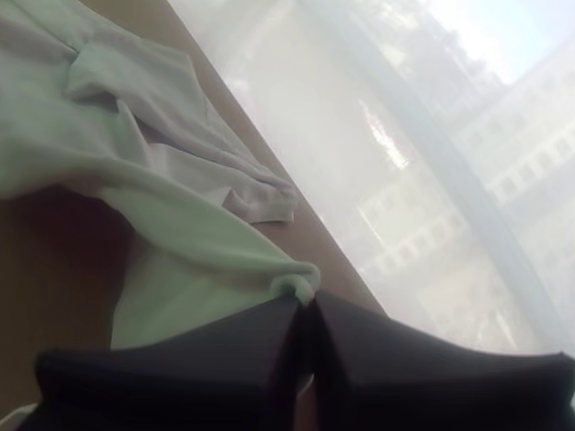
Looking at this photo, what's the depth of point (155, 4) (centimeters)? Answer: about 64.9 centimeters
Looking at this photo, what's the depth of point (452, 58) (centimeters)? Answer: about 61.9 centimeters
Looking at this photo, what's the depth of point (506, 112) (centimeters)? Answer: about 58.9 centimeters
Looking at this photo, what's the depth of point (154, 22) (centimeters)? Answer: about 61.2 centimeters
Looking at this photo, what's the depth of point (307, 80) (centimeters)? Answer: about 79.9 centimeters
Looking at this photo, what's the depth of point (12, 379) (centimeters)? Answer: about 22.3 centimeters
